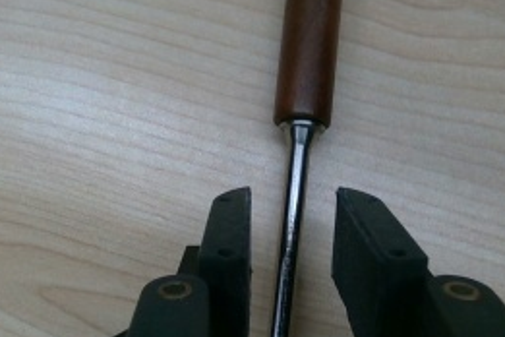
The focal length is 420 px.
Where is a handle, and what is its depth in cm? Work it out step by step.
Position in the image: (308, 35)
Edge pixels: (282, 41), (335, 45)
Apparent span = sqrt((335 - 282)^2 + (45 - 41)^2) = 53 px
Physical span: about 1.5 cm
Depth = focal length * physical span / apparent span = 420 * 1.5 / 53 = 11.9 cm
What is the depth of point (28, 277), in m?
0.132
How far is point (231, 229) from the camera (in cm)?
8.2
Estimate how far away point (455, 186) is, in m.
0.134
